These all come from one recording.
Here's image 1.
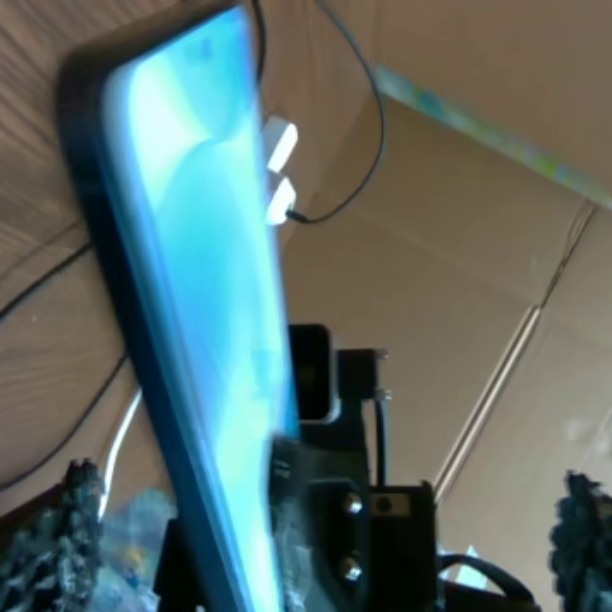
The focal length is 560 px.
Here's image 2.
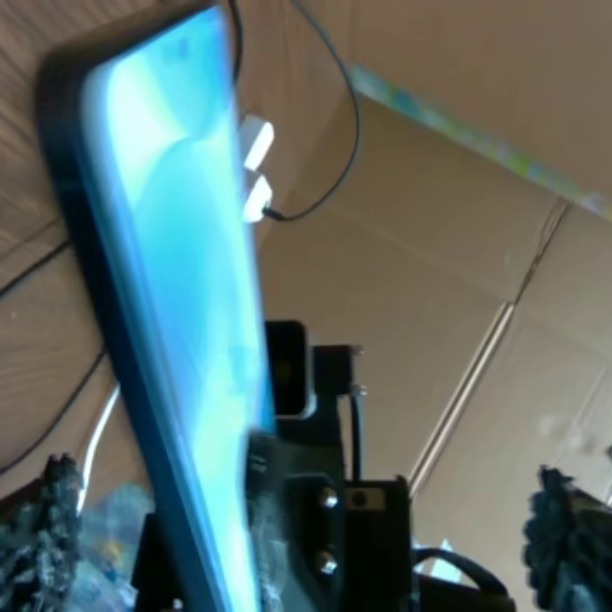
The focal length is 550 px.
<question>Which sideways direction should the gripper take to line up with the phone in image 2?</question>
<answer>left</answer>
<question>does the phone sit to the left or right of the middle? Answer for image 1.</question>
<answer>left</answer>
